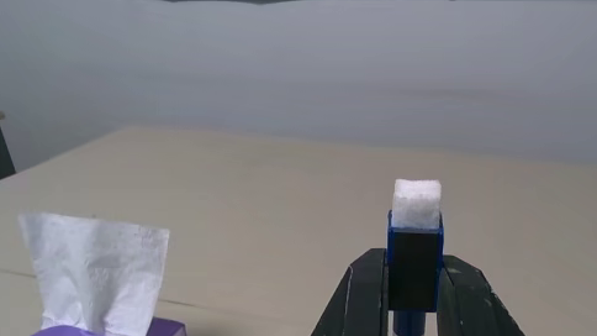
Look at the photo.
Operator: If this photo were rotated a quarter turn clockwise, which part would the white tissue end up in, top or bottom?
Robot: top
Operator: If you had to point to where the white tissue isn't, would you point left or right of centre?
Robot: right
